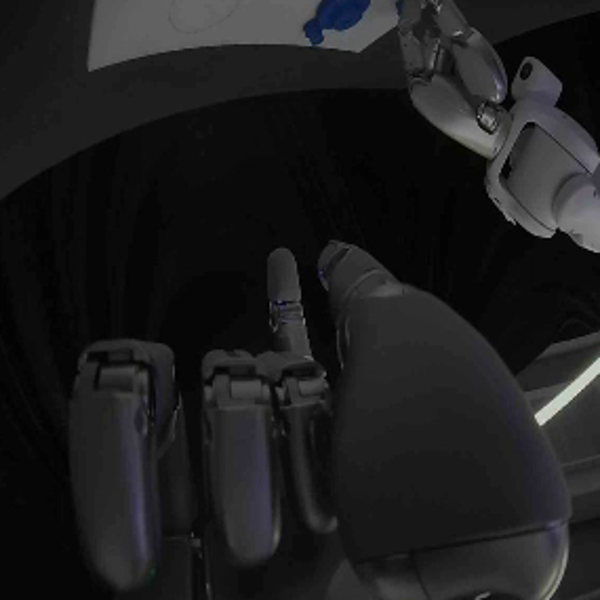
Operator: Determine whether the point at <236, 51> is located at a distance greater than 0.4 metres from the camera. Write 1 for yes and 0 for no.
Robot: 0
Operator: Determine whether the point at <152, 64> is located at a distance greater than 0.1 metres from the camera. Write 1 for yes and 0 for no.
Robot: 1
Operator: Determine whether the point at <177, 47> is located at a distance greater than 0.1 metres from the camera. Write 1 for yes and 0 for no.
Robot: 1
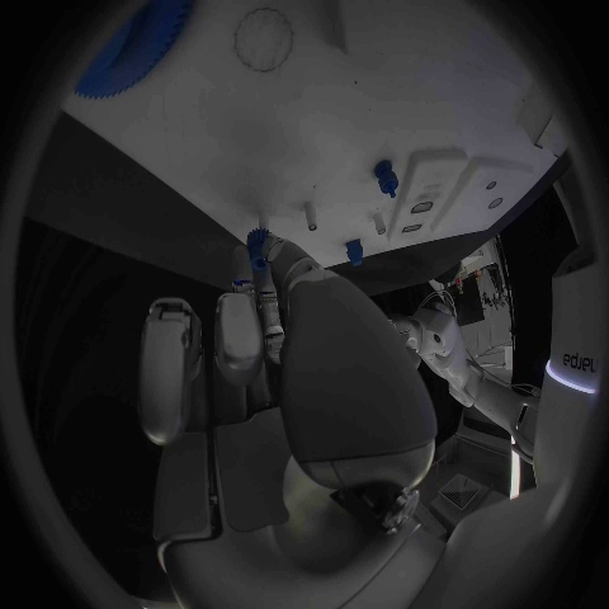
Operator: Determine whether the point at <215, 223> is located at a distance greater than 0.2 metres from the camera. Write 1 for yes and 0 for no.
Robot: 0
Operator: Determine whether the point at <291, 126> is located at a distance greater than 0.03 metres from the camera. Write 1 for yes and 0 for no.
Robot: 1
Operator: Determine whether the point at <404, 159> is located at a distance greater than 0.2 metres from the camera. Write 1 for yes and 0 for no.
Robot: 0
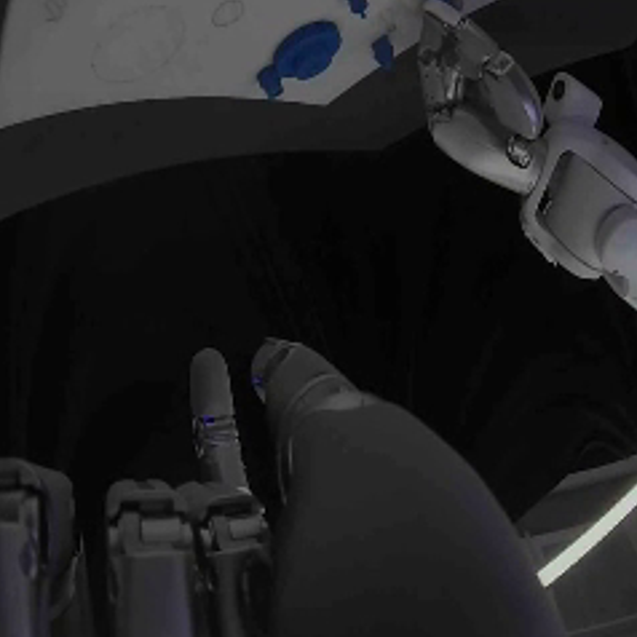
Operator: Determine whether the point at <199, 124> is located at a distance greater than 0.3 metres from the camera. Write 1 for yes and 0 for no.
Robot: 1
Operator: Determine whether the point at <606, 426> is located at a distance greater than 0.7 metres from the camera. Write 1 for yes and 0 for no.
Robot: 1
Operator: Determine whether the point at <598, 600> is located at a distance greater than 0.6 metres from the camera. Write 1 for yes and 0 for no.
Robot: 1
